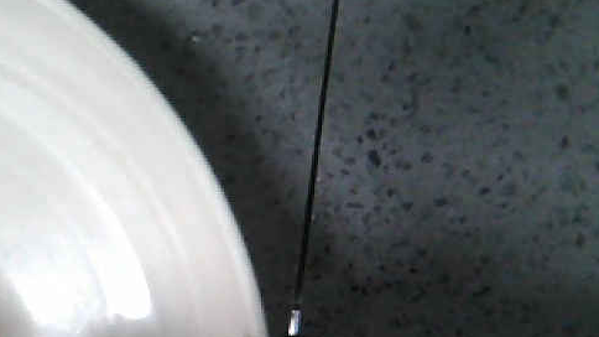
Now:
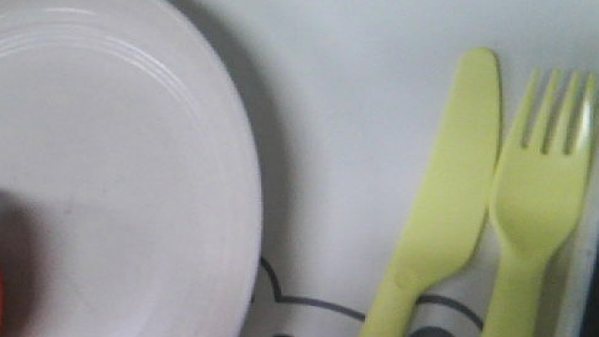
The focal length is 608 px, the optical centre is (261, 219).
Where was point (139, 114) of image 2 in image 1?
out of view
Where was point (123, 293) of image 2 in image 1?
out of view
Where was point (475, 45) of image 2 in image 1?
out of view
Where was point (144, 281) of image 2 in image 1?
out of view
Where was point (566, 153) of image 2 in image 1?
out of view
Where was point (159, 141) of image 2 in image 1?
out of view
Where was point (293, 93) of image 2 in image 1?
out of view
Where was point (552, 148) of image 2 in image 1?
out of view
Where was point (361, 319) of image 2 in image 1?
out of view
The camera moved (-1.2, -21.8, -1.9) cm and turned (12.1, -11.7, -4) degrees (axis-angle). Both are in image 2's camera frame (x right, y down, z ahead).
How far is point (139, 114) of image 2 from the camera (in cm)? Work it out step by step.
Same point in image 1: out of view, so can't triangulate
Estimated depth ≈ 22.8 cm
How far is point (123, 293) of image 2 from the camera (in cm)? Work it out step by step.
Same point in image 1: out of view, so can't triangulate
Estimated depth ≈ 21.9 cm
